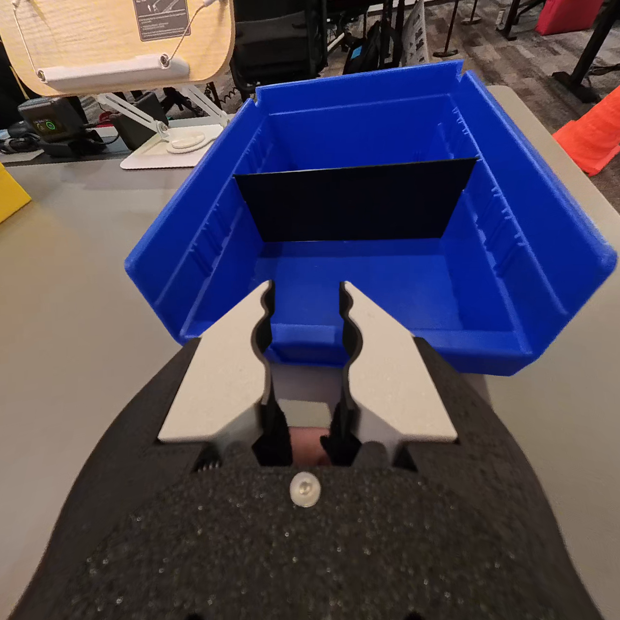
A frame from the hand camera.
between the spot at (x=63, y=503) and the blue bin at (x=536, y=234) which is further from camera
spot at (x=63, y=503)
What's the spatial distance between the spot at (x=471, y=46) and the blue bin at (x=536, y=234)? Measure in centimeters. Just the number.
419.1
Less than 40 cm between the lens and the spot at (x=568, y=388)?
yes
What's nearer the camera in this picture, the spot at (x=156, y=443) or the spot at (x=547, y=127)?
spot at (x=156, y=443)
Tell me which of the spot at (x=471, y=46) and the spot at (x=359, y=134) sits nearer to the lens.
spot at (x=359, y=134)
distance from the spot at (x=547, y=127) to the spot at (x=359, y=134)? Measure in centimeters. Just the number.
217.6
